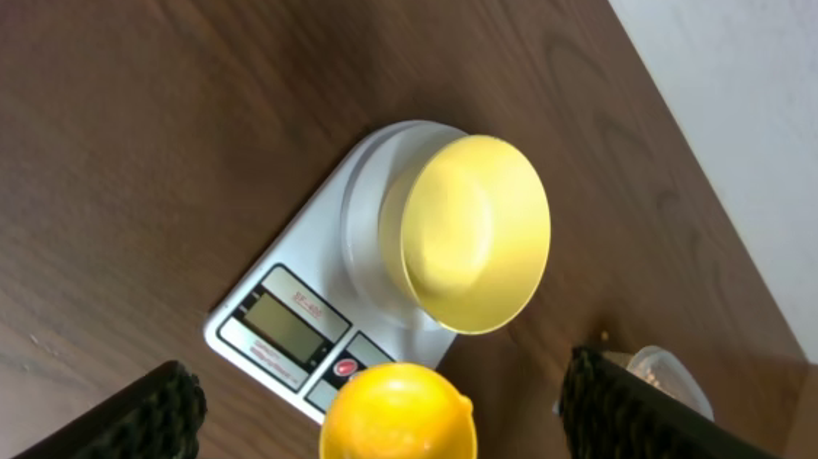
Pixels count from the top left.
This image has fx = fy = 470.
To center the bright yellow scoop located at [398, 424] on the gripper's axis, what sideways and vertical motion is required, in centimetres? Right 0.8 centimetres and down 9.4 centimetres
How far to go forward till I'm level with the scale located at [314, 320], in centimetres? About 16.8 centimetres
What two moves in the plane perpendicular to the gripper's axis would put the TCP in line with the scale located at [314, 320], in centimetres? Left 4.2 centimetres and down 11.5 centimetres
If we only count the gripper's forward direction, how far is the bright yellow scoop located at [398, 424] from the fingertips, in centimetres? About 7.0 centimetres
